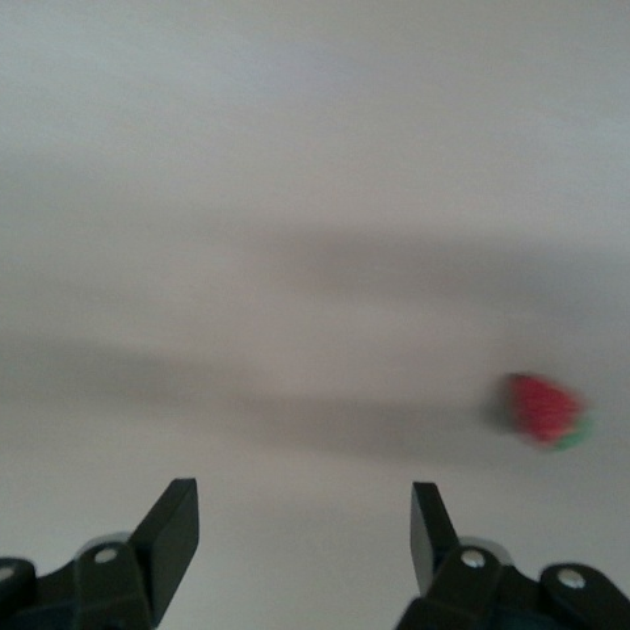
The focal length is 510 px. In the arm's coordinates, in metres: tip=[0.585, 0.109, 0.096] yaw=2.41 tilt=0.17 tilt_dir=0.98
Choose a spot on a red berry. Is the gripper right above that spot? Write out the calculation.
Red berry: at (545, 410)
Where the gripper would land: (312, 377)
Gap right in the image ≈ 0.113 m
Gap up in the image ≈ -0.012 m
Image right, in the arm's axes = (cos(yaw), sin(yaw)) = (cos(2.41), sin(2.41)) = (-0.744, 0.668)
Image up, in the arm's axes = (-sin(yaw), cos(yaw)) = (-0.668, -0.744)
Move = gap right * image right + gap up * image up = 0.113 * (-0.744, 0.668) + (-0.012) * (-0.668, -0.744) = (-0.076, 0.084) m
Target = tip + move = (0.585, 0.109) + (-0.076, 0.084) = (0.509, 0.193) m
Length of the move = sqrt((-0.076)^2 + 0.084^2) = 0.113 m
Lined up (within 0.02 m)? 0.113 >= 0.02, so no
